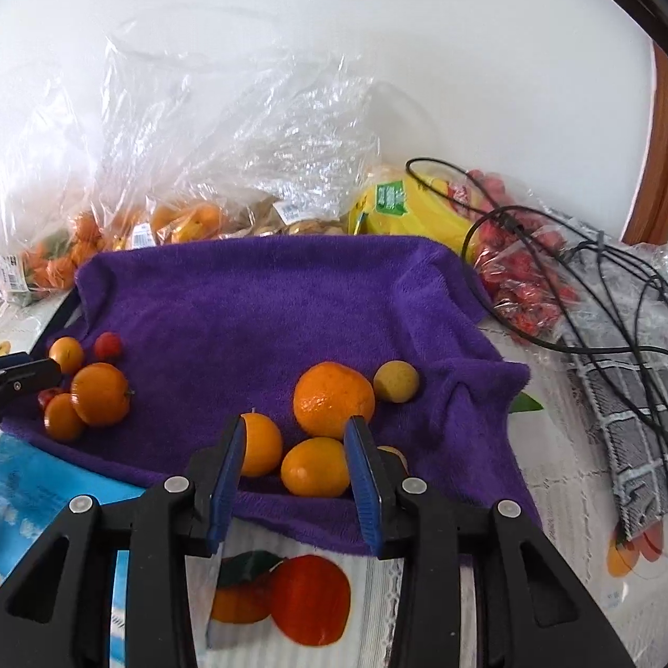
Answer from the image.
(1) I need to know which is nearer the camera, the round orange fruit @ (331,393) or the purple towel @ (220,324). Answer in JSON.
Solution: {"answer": "round orange fruit"}
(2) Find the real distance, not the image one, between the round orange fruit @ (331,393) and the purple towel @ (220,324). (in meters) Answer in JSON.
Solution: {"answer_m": 0.126}
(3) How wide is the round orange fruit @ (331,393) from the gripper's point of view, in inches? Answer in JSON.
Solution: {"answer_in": 1.7}
